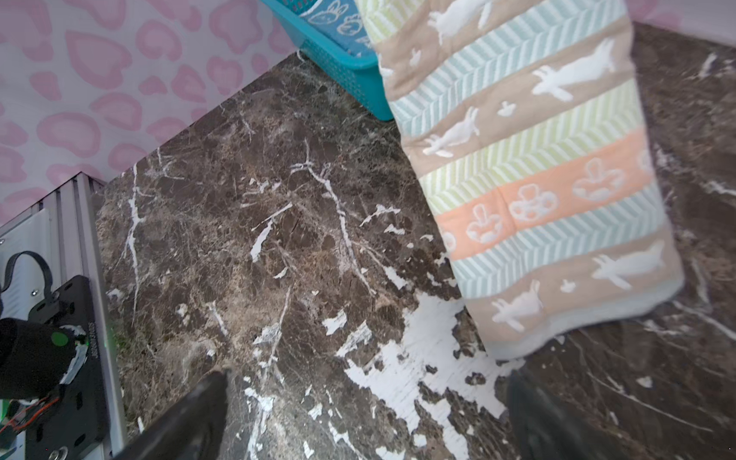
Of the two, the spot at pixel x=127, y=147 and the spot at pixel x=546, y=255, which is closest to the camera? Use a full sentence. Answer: Depth-wise, of the spot at pixel x=127, y=147 and the spot at pixel x=546, y=255, the nearer is the spot at pixel x=546, y=255.
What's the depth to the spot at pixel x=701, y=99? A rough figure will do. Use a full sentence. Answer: The distance between the lens and the spot at pixel x=701, y=99 is 0.29 m.
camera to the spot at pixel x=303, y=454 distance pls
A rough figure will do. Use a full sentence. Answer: From the viewpoint of this photo, the spot at pixel x=303, y=454 is 0.23 m away.
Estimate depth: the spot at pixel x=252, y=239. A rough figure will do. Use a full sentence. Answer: Measured from the camera, the spot at pixel x=252, y=239 is 0.33 m away.
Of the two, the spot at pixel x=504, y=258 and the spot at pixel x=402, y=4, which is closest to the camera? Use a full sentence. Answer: Comparing how far the spot at pixel x=504, y=258 and the spot at pixel x=402, y=4 are from the camera, the nearer is the spot at pixel x=402, y=4.
